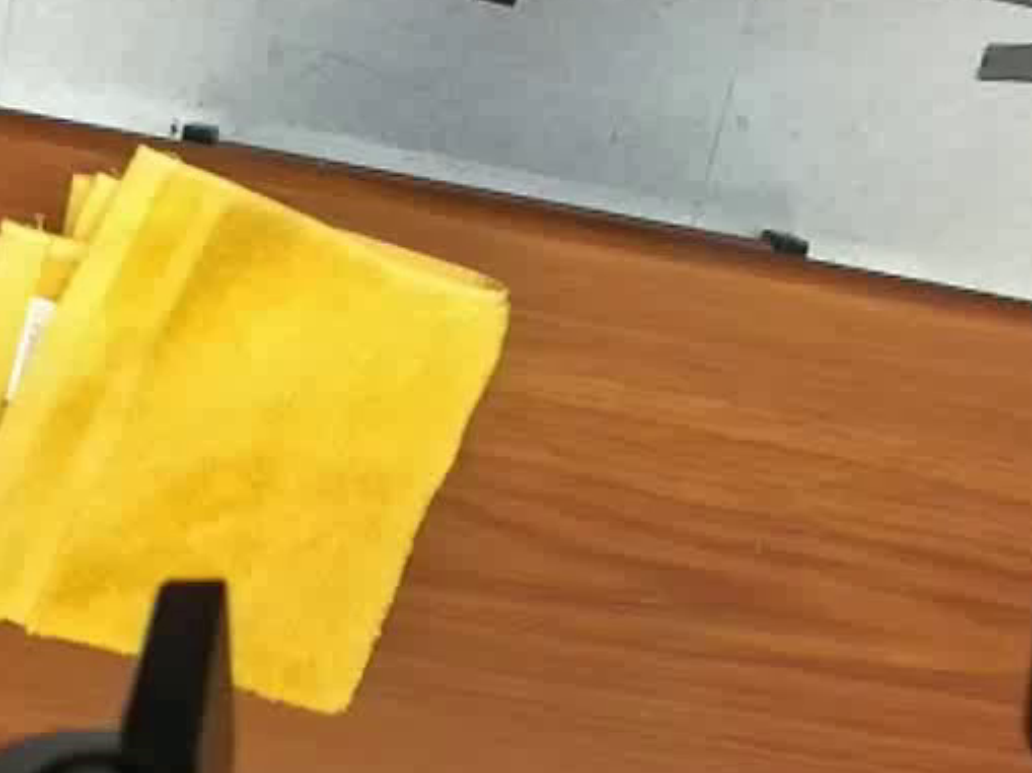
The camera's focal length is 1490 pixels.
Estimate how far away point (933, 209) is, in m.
1.20
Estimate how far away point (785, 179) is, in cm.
119.8
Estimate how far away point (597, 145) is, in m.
1.19
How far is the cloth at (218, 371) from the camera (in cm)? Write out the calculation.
Physical size ≈ 17.3 cm
Endpoints: (112, 651), (283, 204)
Size in pixels = √((283 − 112)² + (651 − 204)²) = 479 px
Depth = focal length × physical size / size in pixels = 1490 × 17.3 / 479 = 53.8 cm
